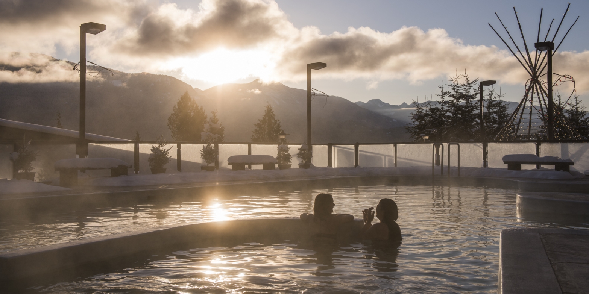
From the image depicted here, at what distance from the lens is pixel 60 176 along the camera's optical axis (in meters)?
13.8

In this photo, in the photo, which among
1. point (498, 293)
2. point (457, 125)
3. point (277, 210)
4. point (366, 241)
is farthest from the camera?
point (457, 125)

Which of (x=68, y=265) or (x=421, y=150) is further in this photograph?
(x=421, y=150)

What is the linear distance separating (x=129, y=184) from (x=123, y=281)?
30.5 feet

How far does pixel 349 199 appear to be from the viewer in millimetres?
11742

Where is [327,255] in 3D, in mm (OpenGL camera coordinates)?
(396, -1320, -5441)

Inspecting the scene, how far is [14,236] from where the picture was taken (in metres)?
6.54

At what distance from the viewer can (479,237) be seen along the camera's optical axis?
637 centimetres

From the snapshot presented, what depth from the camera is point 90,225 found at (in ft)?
24.6

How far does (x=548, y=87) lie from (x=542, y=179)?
24.1 feet

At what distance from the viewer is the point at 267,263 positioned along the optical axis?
5070 millimetres

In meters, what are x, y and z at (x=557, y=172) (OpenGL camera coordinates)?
(8.97, -0.88, -15.23)

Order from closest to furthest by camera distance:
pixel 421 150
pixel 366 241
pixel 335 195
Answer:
1. pixel 366 241
2. pixel 335 195
3. pixel 421 150

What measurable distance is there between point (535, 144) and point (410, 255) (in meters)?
17.2

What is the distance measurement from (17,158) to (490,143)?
63.0 ft

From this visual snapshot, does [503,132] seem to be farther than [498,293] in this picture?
Yes

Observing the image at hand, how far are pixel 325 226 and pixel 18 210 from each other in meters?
6.33

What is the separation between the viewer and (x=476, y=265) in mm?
4758

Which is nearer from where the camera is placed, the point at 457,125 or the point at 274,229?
the point at 274,229

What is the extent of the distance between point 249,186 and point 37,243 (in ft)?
24.7

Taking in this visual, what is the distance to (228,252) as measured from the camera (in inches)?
225

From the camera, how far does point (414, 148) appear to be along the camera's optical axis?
2317 cm

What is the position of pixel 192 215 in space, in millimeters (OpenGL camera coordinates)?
(-1976, -1333, -8688)
